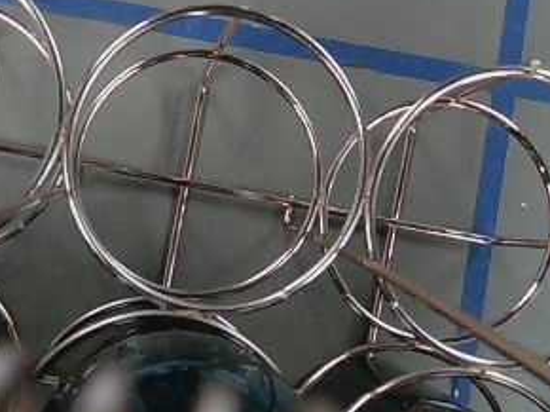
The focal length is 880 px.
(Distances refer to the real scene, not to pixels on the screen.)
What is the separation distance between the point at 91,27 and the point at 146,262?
0.321 ft

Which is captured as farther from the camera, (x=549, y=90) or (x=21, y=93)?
(x=549, y=90)

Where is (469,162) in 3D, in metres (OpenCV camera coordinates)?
(0.080, -0.018, 0.377)

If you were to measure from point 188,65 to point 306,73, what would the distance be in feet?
0.16

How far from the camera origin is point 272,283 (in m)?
0.36

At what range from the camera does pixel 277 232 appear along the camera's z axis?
1.189 ft

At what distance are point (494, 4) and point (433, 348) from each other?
0.478 ft

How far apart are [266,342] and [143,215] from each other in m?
0.07

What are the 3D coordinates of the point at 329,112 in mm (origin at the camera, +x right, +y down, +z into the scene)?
(22, -38, 368)

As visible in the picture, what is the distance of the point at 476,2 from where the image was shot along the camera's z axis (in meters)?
0.38

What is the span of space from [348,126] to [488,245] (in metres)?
0.08

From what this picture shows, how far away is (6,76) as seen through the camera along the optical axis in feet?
1.14

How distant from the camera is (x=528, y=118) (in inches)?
15.07

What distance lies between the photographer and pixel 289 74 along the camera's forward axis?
366 mm

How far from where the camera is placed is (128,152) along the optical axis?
353mm

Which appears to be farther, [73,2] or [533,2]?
[533,2]

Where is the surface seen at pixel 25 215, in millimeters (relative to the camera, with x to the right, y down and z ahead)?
(-98, 4, 339)

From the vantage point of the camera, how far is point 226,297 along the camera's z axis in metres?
0.36

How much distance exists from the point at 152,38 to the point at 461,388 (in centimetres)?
19.1

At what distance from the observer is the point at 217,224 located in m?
0.36
